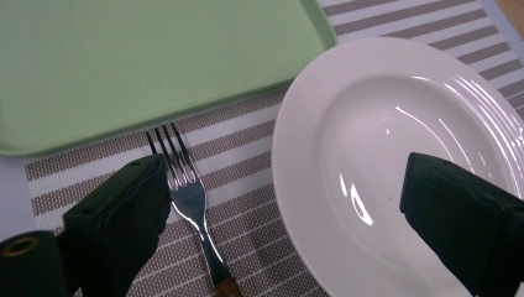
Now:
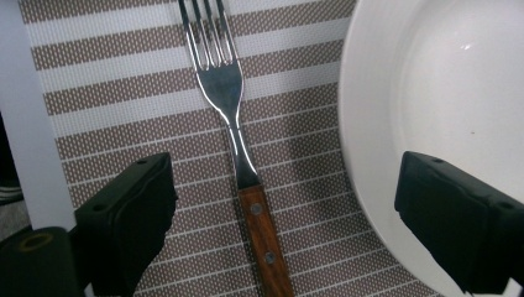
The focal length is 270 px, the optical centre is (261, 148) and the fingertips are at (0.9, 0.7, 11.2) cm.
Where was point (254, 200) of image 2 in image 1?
[228, 292]
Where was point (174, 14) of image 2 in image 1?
[147, 153]
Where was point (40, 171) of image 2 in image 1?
out of view
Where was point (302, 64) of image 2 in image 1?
[249, 172]
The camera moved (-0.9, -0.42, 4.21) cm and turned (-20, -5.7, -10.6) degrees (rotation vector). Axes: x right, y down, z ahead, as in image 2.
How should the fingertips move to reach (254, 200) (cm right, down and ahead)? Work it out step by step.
Same point in image 1: (228, 292)
Lens distortion: small
Without the rotation = (228, 292) rotated by (20, 5.7, 10.6) degrees = (242, 181)
Parallax in y = 181 - 200 = -19 px
Pixels from centre = 181 - 148 = 33 px
Depth = (focal length × move down - pixels from centre × move ahead) / parallax = (270 × (-0.42) - 33 × 4.21) / (-19) = (-113.4 - 138.93) / (-19) = -252.33 / (-19) = 13.3 cm
Right of the camera = (x - centre x) × depth / focal length = (254 - 261) × 13.3 / 270 = -0.3 cm
Down from the camera = (y - centre y) × depth / focal length = (200 - 148) × 13.3 / 270 = 2.6 cm
From the fingertips = (right, down, depth) - fingertips = (-0.3, 2.6, 13.3) - (0.9, 0.7, 11.2) = (-1.2, 1.9, 2.1) cm
Between the fingers? no
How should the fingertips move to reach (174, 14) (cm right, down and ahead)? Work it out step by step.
Same point in image 1: (147, 153)
Lens distortion: small
Without the rotation = (147, 153) rotated by (20, 5.7, 10.6) degrees = (181, 38)
Parallax in y = 38 - 14 = 24 px
Pixels from centre = 38 - 148 = -110 px
Depth = (focal length × move down - pixels from centre × move ahead) / parallax = (270 × (-0.42) - (-110) × 4.21) / 24 = (-113.4 - (-463.1)) / 24 = 349.7 / 24 = 14.6 cm
Right of the camera = (x - centre x) × depth / focal length = (174 - 261) × 14.6 / 270 = -4.7 cm
Down from the camera = (y - centre y) × depth / focal length = (14 - 148) × 14.6 / 270 = -7.2 cm
From the fingertips = (right, down, depth) - fingertips = (-4.7, -7.2, 14.6) - (0.9, 0.7, 11.2) = (-5.6, -7.9, 3.4) cm
Between the fingers? no
